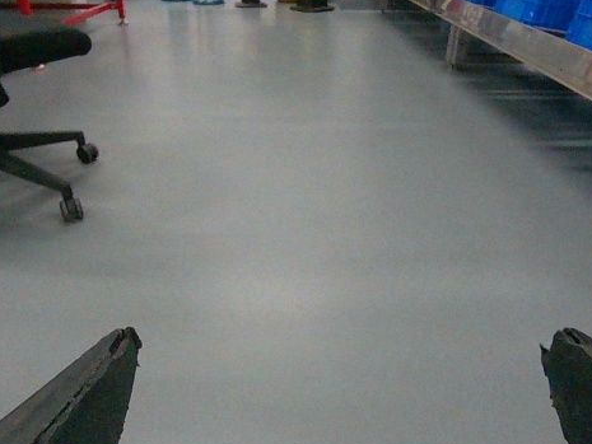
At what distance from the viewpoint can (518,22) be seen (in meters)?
1.622

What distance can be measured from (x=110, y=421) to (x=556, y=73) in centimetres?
158.2

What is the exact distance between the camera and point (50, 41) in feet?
3.878

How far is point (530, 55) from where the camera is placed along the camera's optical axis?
60.99 inches

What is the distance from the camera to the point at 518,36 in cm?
161.4

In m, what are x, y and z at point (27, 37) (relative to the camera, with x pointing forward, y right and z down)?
(1.147, -0.607, -0.418)

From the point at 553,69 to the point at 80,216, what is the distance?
1.334 m

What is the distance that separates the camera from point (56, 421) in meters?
0.075

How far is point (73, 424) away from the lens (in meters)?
0.079

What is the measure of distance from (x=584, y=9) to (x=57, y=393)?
1.641 metres

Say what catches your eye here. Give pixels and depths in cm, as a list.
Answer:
- steel rack [564,54]: 136.6 cm

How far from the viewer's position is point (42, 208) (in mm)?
1331

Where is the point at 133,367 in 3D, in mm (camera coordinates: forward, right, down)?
(101, -32, 29)

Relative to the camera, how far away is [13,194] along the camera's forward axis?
1404 millimetres
